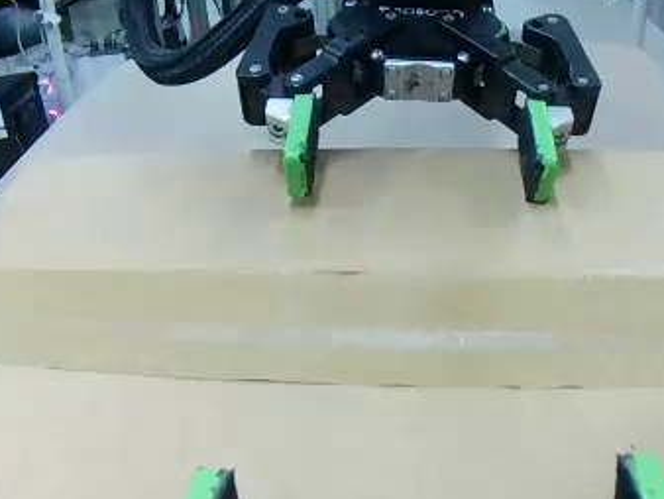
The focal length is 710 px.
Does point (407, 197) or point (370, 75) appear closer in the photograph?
point (407, 197)

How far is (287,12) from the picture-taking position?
1.030 ft

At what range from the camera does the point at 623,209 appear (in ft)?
0.83

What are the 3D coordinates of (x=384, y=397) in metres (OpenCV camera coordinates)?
(0.013, 0.036, 0.172)

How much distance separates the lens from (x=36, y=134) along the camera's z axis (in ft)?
6.91

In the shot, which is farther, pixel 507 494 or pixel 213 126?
pixel 213 126

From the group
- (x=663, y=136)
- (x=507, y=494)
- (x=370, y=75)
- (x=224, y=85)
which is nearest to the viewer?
(x=507, y=494)

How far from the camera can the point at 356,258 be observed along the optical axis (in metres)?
0.24

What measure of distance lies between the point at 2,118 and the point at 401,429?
6.731ft

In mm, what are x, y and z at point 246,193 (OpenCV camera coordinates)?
(-34, -22, 283)

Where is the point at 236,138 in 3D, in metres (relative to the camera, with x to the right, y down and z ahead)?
(-0.080, -0.093, 0.586)

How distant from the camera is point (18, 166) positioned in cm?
58.9

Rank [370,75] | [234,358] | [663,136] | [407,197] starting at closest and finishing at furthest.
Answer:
[234,358] → [407,197] → [370,75] → [663,136]

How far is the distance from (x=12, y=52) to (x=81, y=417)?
2874mm

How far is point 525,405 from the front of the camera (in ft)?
0.54

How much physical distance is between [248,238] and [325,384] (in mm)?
94

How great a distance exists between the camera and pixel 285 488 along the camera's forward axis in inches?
5.94

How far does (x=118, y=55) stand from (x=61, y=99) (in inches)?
9.39

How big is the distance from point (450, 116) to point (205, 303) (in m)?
0.42

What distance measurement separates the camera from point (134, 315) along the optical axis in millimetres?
207

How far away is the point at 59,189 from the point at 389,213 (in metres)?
0.13

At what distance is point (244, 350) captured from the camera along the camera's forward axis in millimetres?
190

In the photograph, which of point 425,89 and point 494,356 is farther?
point 425,89
